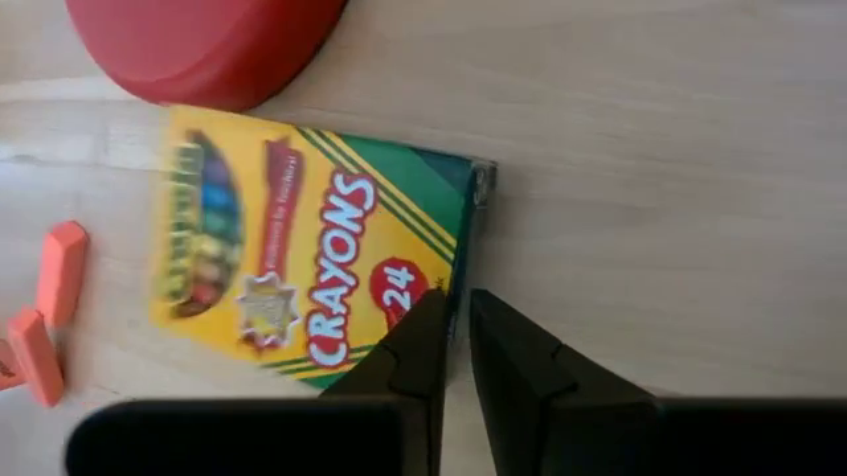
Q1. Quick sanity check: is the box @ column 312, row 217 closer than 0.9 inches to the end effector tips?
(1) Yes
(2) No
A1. 2

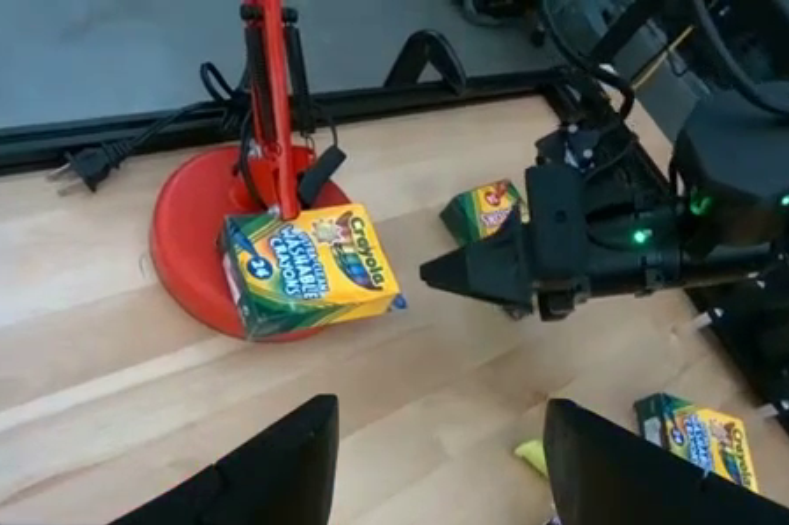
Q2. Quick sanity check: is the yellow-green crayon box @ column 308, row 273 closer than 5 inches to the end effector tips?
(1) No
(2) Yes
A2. 1

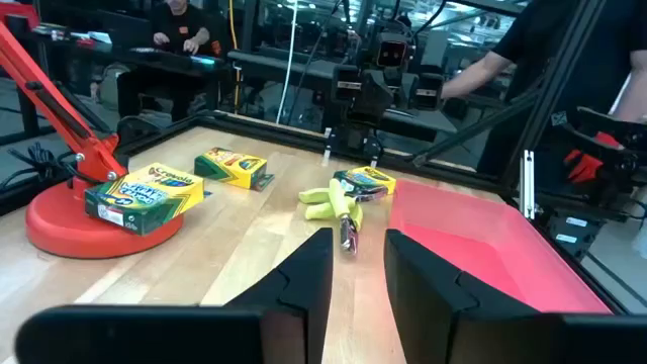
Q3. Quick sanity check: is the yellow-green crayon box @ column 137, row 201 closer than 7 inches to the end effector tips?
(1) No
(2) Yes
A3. 1

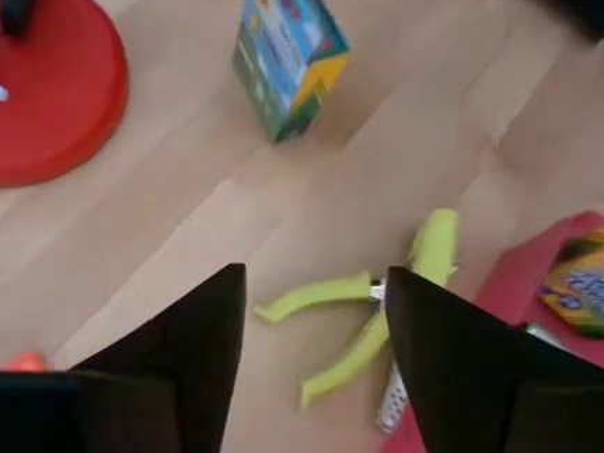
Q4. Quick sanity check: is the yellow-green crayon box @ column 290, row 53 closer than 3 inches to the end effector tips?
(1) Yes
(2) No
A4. 2

